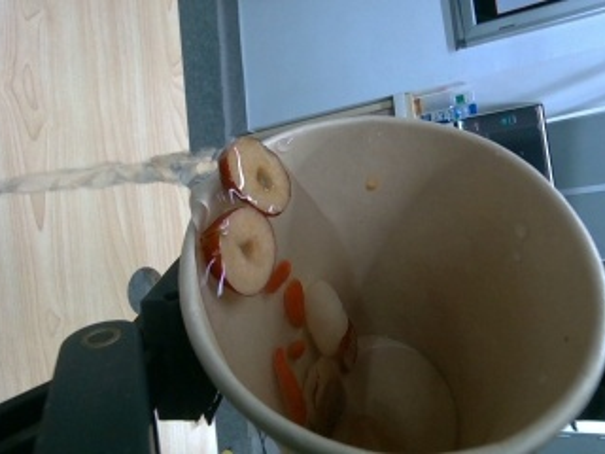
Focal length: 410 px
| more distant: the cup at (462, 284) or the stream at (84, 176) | the stream |
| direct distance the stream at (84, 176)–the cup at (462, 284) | 36 cm |
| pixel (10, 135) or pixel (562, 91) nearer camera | pixel (10, 135) |
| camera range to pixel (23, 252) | 32 cm |
